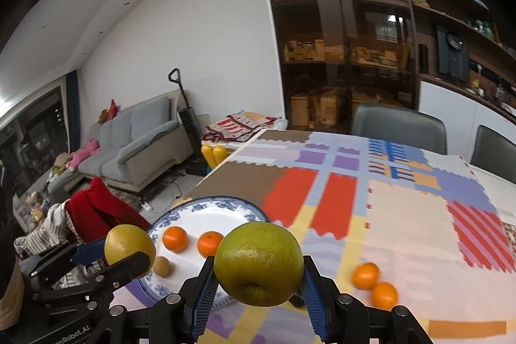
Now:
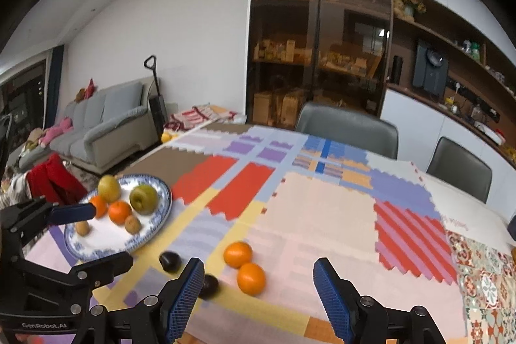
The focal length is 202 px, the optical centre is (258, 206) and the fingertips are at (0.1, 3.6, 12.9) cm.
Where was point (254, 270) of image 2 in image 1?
[390, 289]
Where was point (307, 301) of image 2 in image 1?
[425, 307]
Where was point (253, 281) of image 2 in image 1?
[392, 300]
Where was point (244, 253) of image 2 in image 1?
[374, 274]
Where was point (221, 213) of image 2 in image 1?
[328, 233]
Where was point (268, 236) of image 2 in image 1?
[380, 251]
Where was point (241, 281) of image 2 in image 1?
[379, 301]
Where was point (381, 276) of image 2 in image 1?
[467, 274]
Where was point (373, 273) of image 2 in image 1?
[462, 272]
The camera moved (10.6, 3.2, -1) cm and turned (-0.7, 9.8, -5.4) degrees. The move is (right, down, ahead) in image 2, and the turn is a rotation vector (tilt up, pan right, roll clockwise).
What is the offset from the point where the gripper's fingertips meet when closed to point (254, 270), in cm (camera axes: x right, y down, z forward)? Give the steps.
Match in image 1: (390, 289)
Lens distortion: too large to triangulate
Depth ~ 20.4 cm
Right of the camera ~ -0.4 cm
Down from the camera ~ 6.7 cm
Offset = (right, down, depth) - fingertips = (-0.4, 6.7, 20.4) - (0.1, 3.6, 12.9) = (-0.5, 3.1, 7.5) cm
Would closing now pinch that exact spot? no
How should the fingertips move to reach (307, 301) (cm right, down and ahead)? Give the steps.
Match in image 1: (425, 307)
Lens distortion: too large to triangulate
Depth ~ 20.4 cm
Right of the camera ~ 5.5 cm
Down from the camera ~ 10.6 cm
Offset = (right, down, depth) - fingertips = (5.5, 10.6, 20.4) - (0.1, 3.6, 12.9) = (5.4, 7.0, 7.5) cm
Would closing now pinch that exact spot? no
